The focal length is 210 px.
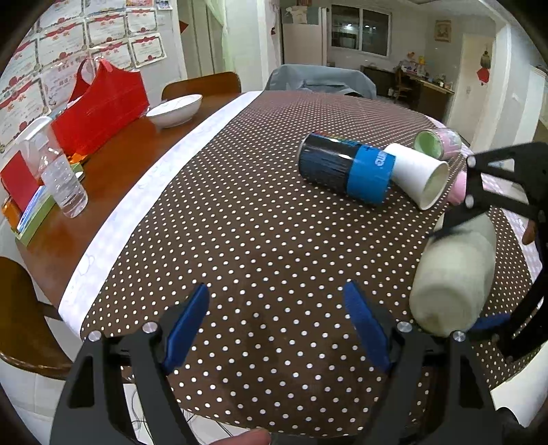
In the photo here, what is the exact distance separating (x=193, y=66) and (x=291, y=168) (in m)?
2.28

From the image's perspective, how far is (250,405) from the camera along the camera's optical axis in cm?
11.0

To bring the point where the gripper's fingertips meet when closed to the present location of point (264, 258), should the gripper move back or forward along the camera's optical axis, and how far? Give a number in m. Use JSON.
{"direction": "forward", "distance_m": 0.067}

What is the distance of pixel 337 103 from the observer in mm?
527

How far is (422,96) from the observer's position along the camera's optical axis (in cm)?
243.1

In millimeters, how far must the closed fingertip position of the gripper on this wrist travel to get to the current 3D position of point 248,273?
62

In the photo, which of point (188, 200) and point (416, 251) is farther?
point (188, 200)

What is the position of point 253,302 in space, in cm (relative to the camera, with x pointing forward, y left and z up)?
(16.8, 1.9, -6.1)

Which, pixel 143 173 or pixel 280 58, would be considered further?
pixel 280 58

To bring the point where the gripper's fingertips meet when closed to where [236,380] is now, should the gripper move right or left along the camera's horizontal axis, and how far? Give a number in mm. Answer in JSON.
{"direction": "left", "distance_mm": 29}

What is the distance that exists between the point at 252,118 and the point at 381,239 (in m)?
0.39

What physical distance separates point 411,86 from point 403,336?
15.191 ft

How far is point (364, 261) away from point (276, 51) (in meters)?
3.40

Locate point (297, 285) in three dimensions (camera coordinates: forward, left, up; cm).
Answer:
(17.7, -1.9, -4.9)

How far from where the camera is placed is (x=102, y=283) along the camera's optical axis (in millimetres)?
177

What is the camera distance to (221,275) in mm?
186

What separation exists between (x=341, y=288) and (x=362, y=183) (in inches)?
4.36

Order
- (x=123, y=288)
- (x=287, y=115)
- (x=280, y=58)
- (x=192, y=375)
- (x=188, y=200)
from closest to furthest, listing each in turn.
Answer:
(x=192, y=375), (x=123, y=288), (x=188, y=200), (x=287, y=115), (x=280, y=58)

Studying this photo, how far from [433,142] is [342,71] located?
72.4 cm

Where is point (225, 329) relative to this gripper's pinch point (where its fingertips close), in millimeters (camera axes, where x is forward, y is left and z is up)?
(22, 40, -46)

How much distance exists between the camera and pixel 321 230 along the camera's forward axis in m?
0.22

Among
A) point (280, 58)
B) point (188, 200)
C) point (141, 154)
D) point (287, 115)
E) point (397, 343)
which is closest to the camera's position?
point (397, 343)

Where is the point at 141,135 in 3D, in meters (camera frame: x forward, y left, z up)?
(0.472, 0.386, 0.269)

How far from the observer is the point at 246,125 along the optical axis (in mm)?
414

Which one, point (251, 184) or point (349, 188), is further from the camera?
point (251, 184)

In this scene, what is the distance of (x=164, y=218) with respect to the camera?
239mm

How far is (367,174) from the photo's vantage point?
0.654ft
